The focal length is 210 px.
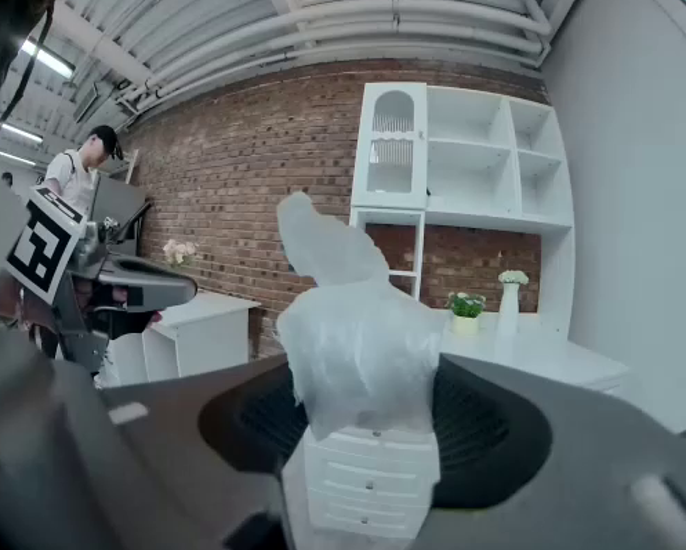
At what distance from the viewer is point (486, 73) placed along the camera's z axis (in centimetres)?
82.3

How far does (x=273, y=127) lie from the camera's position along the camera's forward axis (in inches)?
48.02

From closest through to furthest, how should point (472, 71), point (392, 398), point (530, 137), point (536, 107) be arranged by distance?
1. point (392, 398)
2. point (536, 107)
3. point (530, 137)
4. point (472, 71)

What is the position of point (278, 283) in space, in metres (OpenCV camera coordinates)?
(-0.383, 0.056, 1.233)

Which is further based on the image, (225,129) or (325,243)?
(225,129)

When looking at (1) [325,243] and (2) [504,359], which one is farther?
(2) [504,359]

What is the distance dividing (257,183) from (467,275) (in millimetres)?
1379

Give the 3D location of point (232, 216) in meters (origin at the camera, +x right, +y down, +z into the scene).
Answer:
(-0.745, -0.374, 1.309)

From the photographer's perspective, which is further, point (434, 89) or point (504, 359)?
point (434, 89)

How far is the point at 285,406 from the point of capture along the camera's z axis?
7.4 centimetres

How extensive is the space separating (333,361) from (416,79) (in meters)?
1.633

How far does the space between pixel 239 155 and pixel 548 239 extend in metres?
1.962

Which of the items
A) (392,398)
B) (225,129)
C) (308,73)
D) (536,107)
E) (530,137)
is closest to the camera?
(392,398)

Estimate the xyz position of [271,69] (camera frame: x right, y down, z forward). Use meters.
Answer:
(-0.659, -1.625, 1.223)

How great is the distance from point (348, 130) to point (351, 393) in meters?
1.365

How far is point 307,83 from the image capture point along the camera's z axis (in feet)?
3.785

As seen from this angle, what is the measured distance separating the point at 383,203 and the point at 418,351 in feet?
2.475

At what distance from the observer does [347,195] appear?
1.111 m

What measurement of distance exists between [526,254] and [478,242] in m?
0.301

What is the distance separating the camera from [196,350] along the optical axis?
81.0 centimetres

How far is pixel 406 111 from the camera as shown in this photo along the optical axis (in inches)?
28.15

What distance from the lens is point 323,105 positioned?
1.126 m

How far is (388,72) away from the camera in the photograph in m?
1.005
